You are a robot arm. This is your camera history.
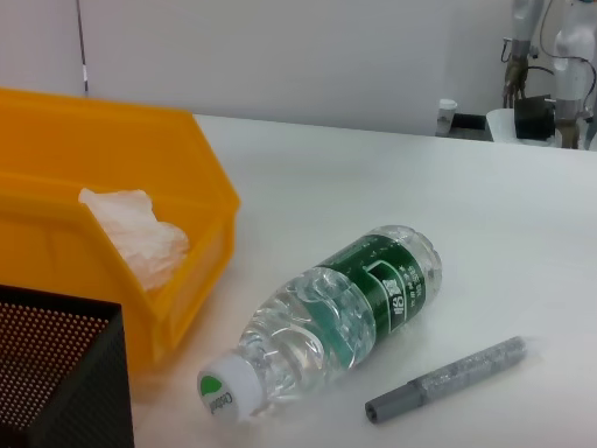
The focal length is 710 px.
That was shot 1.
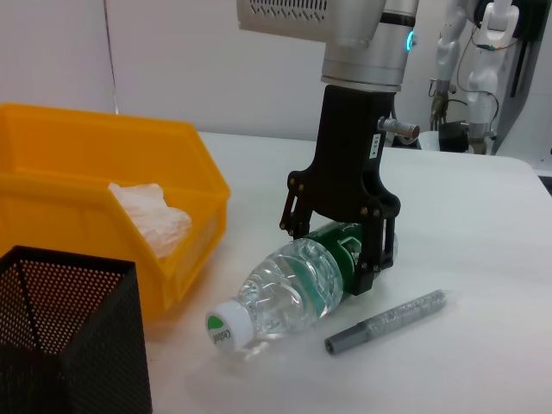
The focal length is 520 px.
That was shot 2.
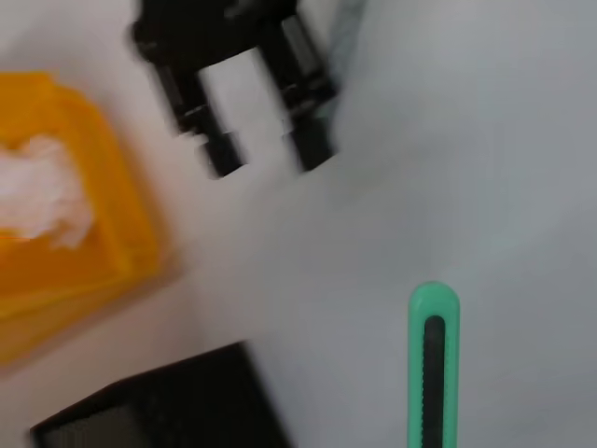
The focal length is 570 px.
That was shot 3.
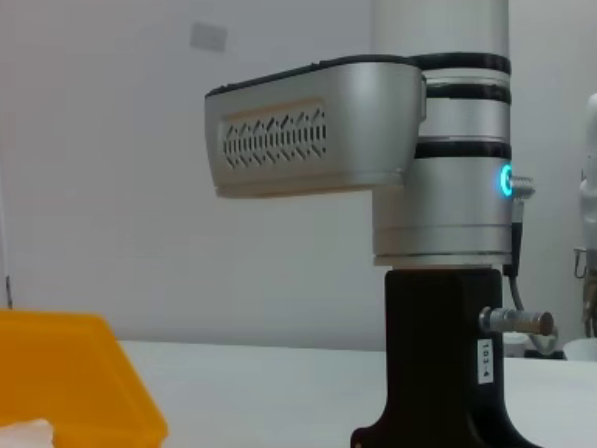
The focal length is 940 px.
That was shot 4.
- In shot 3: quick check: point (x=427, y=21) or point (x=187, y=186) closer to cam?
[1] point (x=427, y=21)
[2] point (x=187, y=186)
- 1
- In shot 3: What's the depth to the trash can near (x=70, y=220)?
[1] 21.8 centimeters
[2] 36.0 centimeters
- 2
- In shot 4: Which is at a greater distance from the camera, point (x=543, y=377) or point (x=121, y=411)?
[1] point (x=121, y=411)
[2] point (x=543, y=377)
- 2
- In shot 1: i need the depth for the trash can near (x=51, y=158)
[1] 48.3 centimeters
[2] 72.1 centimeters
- 1
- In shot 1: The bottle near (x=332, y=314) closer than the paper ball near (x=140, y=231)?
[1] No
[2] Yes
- 2
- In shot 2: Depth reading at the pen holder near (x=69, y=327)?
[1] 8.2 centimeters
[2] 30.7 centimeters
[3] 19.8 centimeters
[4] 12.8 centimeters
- 2
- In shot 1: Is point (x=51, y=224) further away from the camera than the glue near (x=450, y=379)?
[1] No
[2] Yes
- 1
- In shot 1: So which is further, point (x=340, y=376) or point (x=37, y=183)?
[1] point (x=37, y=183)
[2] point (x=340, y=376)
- 1
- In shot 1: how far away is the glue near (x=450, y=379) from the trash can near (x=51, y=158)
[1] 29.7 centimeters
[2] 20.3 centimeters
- 1
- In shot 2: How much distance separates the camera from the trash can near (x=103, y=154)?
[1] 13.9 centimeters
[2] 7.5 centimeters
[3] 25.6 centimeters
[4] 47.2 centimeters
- 4
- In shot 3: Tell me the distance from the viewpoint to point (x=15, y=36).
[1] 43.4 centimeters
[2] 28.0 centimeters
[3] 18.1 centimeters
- 1
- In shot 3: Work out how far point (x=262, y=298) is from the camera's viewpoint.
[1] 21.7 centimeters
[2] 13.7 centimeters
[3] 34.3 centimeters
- 3
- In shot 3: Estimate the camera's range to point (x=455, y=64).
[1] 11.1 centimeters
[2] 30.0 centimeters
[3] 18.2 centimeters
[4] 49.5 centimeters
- 2
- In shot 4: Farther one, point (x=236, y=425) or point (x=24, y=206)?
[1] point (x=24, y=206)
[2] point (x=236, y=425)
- 1
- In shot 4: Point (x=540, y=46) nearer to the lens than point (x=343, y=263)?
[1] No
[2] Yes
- 1
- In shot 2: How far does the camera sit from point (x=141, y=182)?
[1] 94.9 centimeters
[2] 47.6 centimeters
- 2
